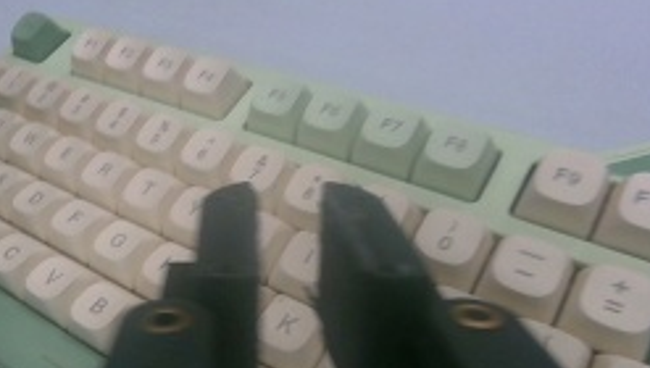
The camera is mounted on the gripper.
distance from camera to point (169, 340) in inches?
Approx. 2.6 inches.
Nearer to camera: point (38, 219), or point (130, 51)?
Point (38, 219).
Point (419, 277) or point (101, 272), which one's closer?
Point (419, 277).
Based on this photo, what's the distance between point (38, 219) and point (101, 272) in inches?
Approx. 1.2 inches.
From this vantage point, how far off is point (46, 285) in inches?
Approx. 5.8 inches.
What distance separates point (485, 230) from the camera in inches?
Approx. 5.6 inches.
